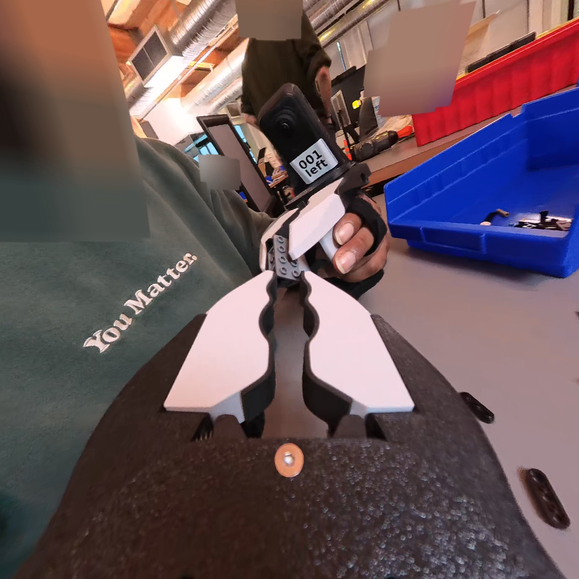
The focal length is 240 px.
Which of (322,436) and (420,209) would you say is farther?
(420,209)

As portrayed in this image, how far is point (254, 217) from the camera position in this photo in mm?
431

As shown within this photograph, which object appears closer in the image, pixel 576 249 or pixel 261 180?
pixel 576 249

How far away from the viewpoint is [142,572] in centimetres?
3.7

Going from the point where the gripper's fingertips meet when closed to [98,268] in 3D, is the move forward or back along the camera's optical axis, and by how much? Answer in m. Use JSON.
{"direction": "forward", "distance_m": 0.064}

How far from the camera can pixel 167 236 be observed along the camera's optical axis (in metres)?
0.261

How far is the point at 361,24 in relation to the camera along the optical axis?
4933 mm

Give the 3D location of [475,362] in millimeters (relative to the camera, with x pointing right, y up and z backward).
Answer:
(147, -58, -192)

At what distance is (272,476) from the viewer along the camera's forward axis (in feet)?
0.155

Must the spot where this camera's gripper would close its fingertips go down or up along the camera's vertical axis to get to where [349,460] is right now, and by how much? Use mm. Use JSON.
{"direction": "down", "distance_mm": 43}

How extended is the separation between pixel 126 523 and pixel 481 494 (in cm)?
6.6

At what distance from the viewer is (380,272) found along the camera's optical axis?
0.250 metres

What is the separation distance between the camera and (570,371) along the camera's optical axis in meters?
0.161

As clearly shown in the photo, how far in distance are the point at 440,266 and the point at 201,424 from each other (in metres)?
0.336

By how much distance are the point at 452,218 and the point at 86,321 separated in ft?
1.611

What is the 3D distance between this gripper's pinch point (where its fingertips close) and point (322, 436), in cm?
14.0

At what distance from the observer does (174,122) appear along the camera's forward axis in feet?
14.251

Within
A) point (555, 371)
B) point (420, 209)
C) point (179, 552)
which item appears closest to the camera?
point (179, 552)

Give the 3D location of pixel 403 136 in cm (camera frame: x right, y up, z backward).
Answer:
(39.3, 53.0, -84.0)

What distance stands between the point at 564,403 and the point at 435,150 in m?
0.619

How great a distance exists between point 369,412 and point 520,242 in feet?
0.838

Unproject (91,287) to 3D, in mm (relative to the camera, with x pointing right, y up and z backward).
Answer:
(-164, 2, -201)

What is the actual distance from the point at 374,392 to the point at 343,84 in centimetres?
611.0

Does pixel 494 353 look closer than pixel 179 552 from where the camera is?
No

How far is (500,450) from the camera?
0.145 metres

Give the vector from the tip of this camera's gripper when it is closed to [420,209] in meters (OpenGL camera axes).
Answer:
(0.202, 0.114, -0.229)

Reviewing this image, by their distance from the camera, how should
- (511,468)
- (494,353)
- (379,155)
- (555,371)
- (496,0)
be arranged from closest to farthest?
(511,468)
(555,371)
(494,353)
(379,155)
(496,0)
